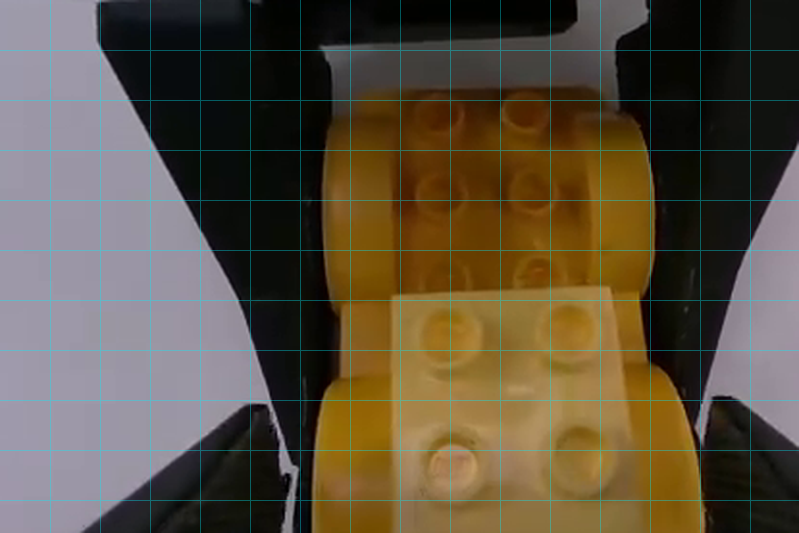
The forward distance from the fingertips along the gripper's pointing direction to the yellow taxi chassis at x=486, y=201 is 0.04 m.
